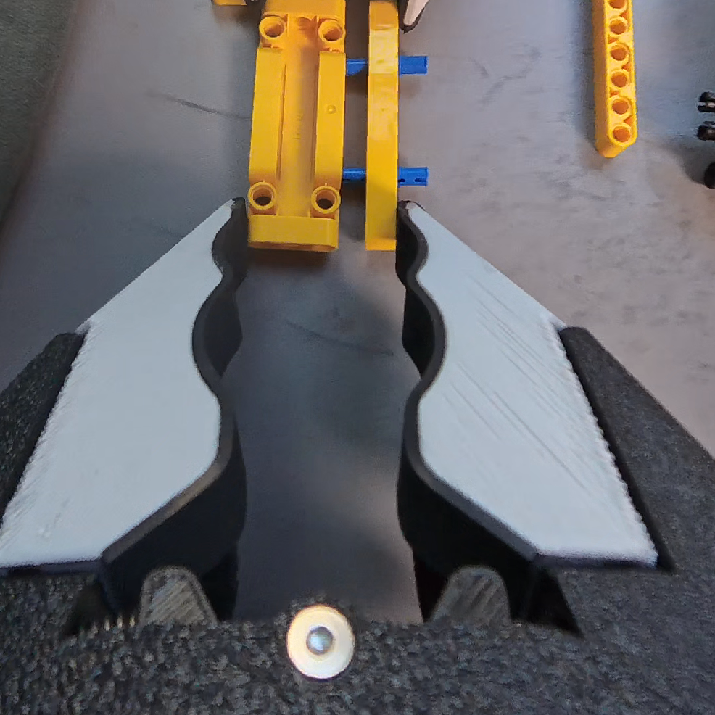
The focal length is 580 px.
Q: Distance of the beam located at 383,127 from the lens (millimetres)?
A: Approximately 145 millimetres.
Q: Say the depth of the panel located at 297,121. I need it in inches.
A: The depth is 5.9 inches.
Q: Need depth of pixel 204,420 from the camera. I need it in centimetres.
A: The depth is 7.9 centimetres.
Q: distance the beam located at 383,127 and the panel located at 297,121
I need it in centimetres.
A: Best guess: 2.4 centimetres.
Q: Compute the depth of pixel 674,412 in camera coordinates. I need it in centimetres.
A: About 15.7 centimetres from the camera.
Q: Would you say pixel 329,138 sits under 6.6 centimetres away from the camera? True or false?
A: False
